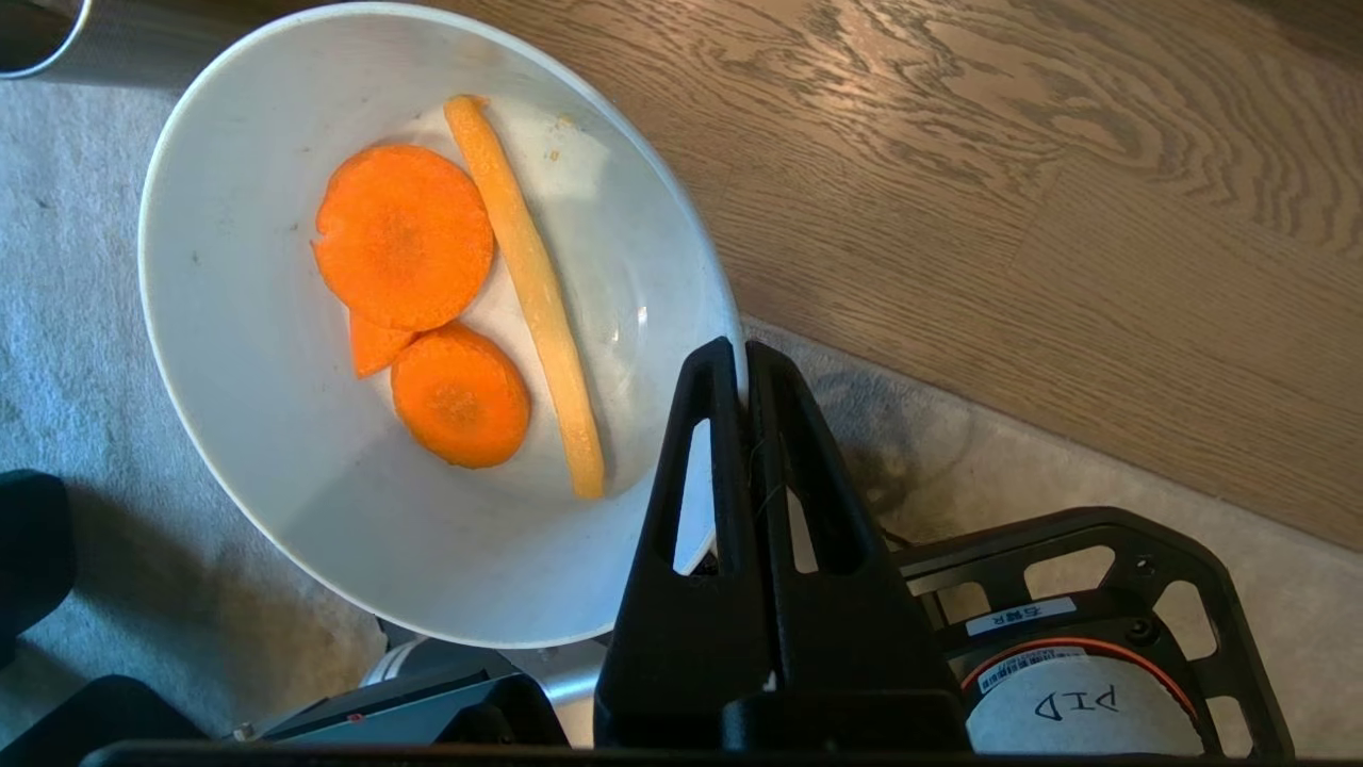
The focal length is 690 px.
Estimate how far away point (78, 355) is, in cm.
90.5
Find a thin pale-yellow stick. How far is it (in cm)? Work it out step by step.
Pixel: (490, 168)
Endpoints: (466, 96), (603, 494)
Span in pixels = √((603 - 466)² + (494 - 96)²) = 421 px
True span ≈ 9.2 cm
Distance from the camera = focal length · true span / span in pixels = 690 · 9.2 / 421 = 15.1 cm
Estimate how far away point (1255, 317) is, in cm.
70.8
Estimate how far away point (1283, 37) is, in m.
0.622
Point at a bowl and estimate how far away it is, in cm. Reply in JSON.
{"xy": [465, 552], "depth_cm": 15.9}
